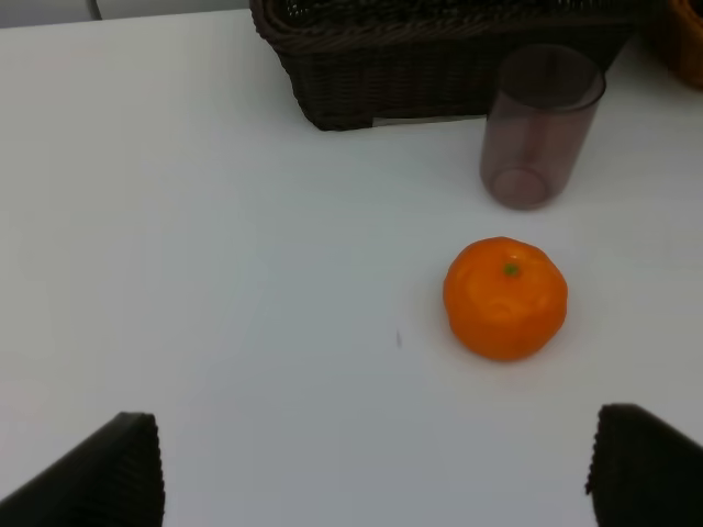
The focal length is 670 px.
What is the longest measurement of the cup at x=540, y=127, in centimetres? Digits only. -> 11.4
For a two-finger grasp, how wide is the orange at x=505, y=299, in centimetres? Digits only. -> 7.4
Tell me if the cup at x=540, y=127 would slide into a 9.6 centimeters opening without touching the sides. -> yes
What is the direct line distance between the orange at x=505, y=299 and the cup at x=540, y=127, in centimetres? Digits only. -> 11.9
